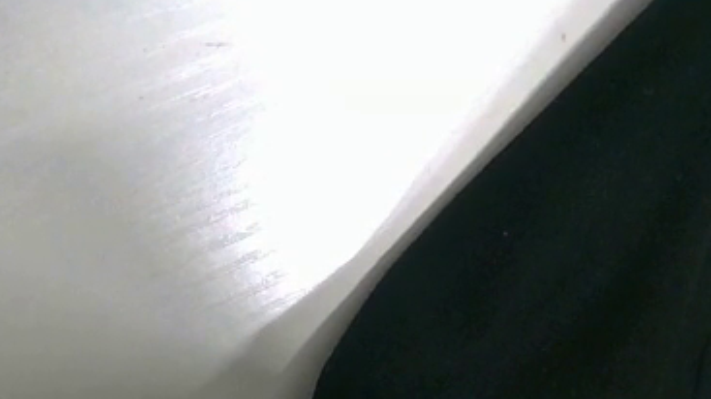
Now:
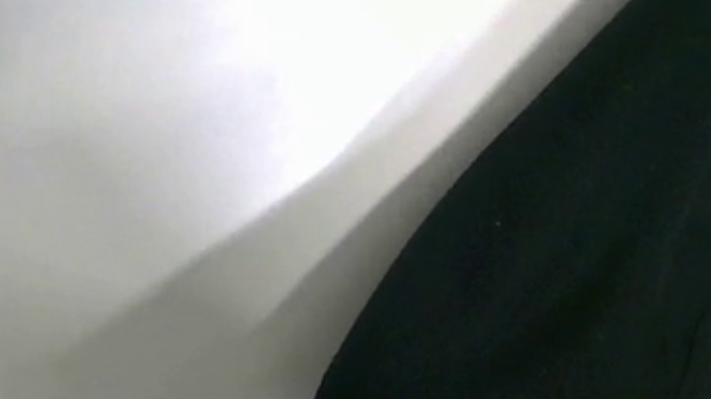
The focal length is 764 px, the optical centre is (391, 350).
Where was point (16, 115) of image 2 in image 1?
out of view
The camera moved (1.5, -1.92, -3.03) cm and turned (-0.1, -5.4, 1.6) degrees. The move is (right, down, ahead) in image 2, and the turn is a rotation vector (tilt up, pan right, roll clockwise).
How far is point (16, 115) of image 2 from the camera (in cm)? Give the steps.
Match in image 1: out of view, so can't triangulate
Estimated depth: about 11.4 cm
